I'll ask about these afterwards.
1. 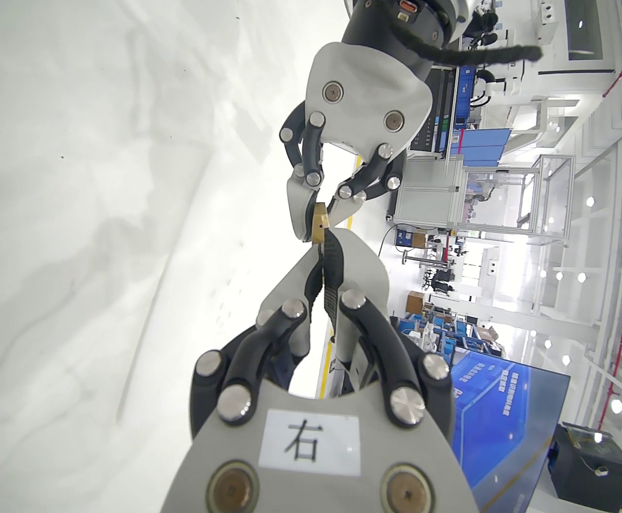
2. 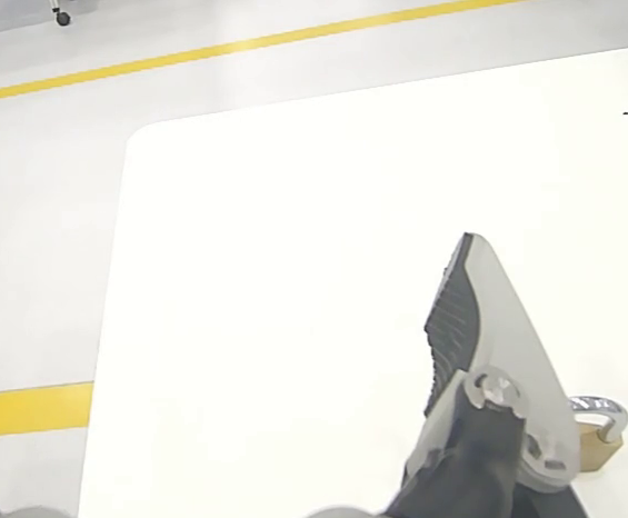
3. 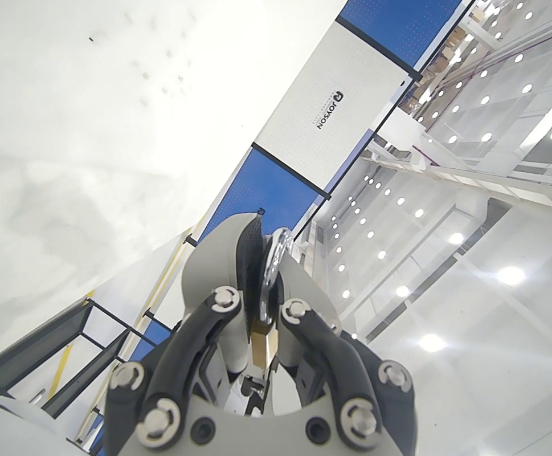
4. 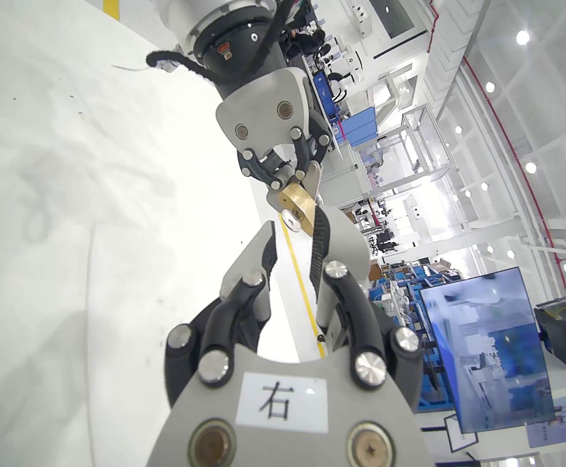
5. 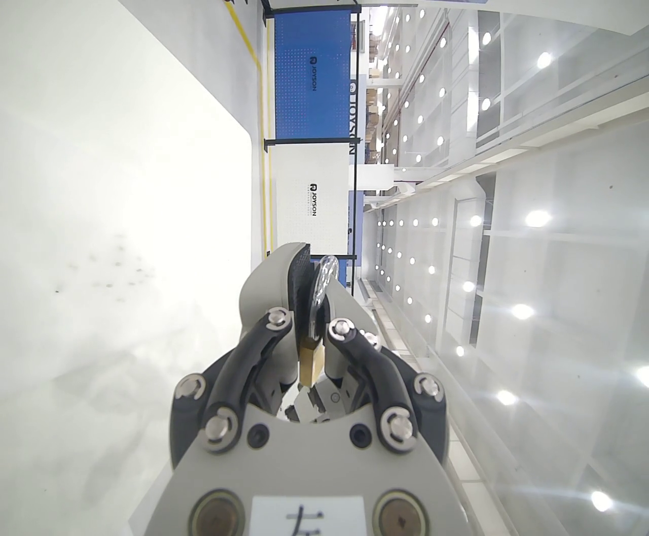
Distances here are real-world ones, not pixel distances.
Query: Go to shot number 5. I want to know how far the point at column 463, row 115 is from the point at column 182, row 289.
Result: Close to 10.73m.
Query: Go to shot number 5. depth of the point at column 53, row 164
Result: 0.18m from the camera.
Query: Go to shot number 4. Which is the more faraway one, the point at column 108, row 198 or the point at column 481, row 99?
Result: The point at column 481, row 99 lies farther out.
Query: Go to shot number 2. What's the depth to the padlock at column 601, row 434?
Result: Maybe 0.26m.
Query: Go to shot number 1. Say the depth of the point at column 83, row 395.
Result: The point at column 83, row 395 sits about 0.18m away.
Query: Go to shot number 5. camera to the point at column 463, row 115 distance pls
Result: That's 8.05m.
